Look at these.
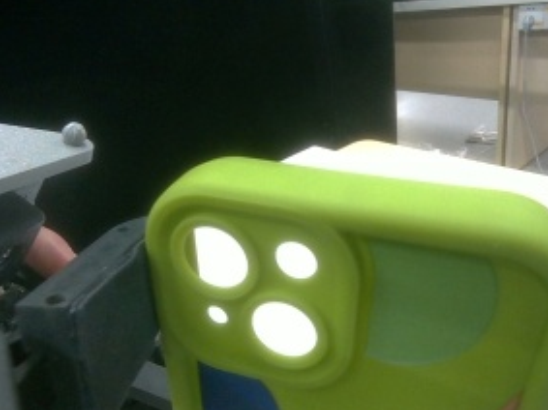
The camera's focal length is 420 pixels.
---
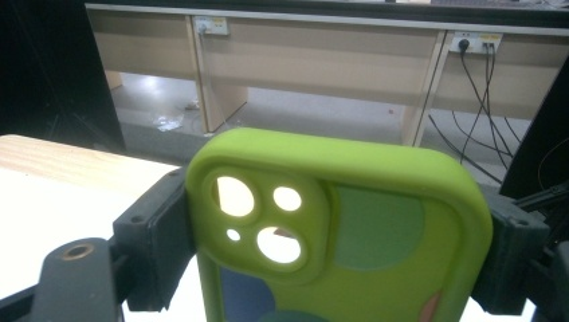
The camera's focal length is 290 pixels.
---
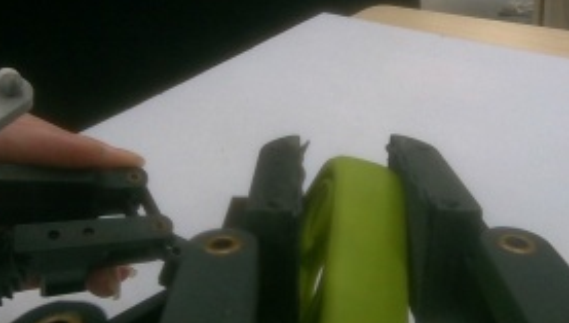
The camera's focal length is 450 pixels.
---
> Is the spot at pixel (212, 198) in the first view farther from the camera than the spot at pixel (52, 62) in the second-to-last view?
No.
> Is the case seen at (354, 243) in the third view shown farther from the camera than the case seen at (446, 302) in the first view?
Yes.
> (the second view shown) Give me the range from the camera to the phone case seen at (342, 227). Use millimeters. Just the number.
75
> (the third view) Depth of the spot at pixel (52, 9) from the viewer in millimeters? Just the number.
878
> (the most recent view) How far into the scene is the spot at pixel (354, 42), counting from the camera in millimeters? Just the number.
497
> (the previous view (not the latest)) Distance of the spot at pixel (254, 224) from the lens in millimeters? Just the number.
81
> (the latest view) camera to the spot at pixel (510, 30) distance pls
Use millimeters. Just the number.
476
